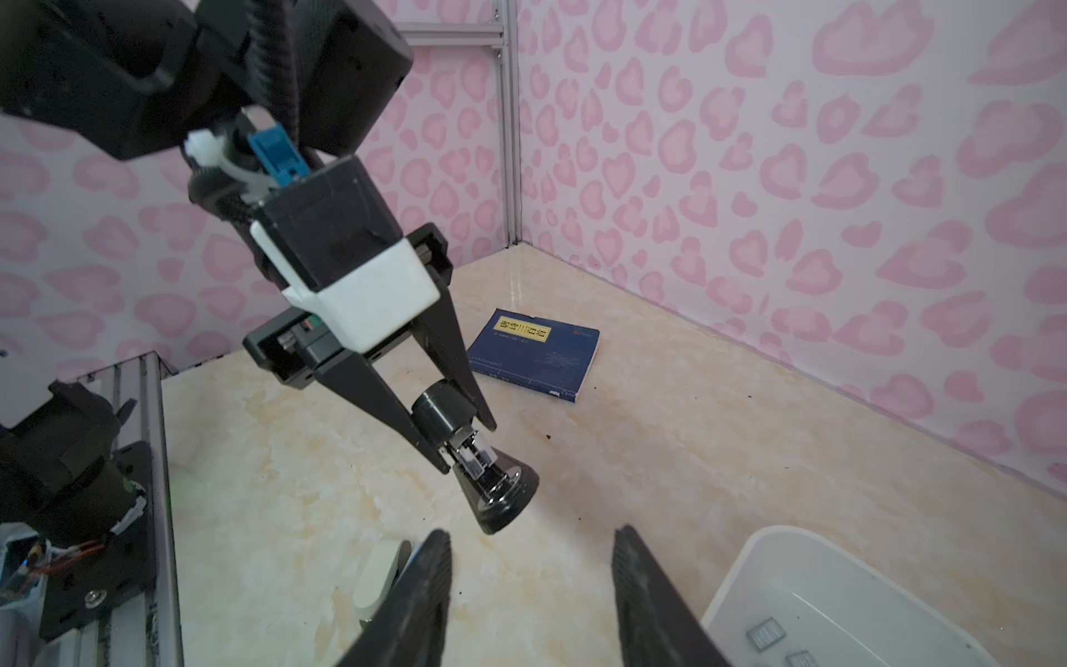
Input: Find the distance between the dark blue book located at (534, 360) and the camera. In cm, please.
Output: It's 55.6 centimetres away.
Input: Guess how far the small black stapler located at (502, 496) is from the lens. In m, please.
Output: Somewhere near 0.178 metres.
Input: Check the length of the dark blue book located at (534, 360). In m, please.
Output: Around 0.182 metres long.
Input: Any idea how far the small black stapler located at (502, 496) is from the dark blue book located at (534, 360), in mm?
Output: Straight line: 380 millimetres.
